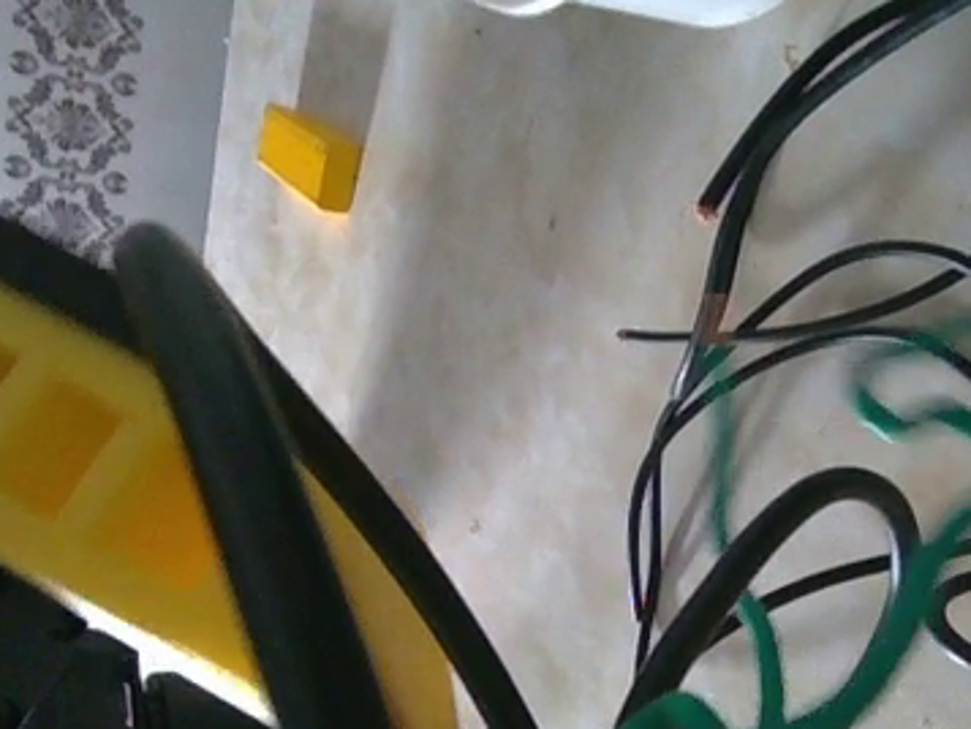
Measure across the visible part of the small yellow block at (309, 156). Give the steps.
Physical size ~ 3.1 cm
Opposite edges: (294, 186), (325, 125)
Size in the image = sqrt((325 - 294)**2 + (186 - 125)**2) = 68 px
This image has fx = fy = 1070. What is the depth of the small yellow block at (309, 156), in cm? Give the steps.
Depth = focal length * physical size / size in the image = 1070 * 3.1 / 68 = 48.8 cm
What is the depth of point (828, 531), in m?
0.239
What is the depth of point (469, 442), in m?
0.374
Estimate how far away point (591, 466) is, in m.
0.315
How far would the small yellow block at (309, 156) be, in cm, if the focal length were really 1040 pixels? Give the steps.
Depth = focal length * physical size / size in the image = 1040 * 3.1 / 68 = 47.4 cm
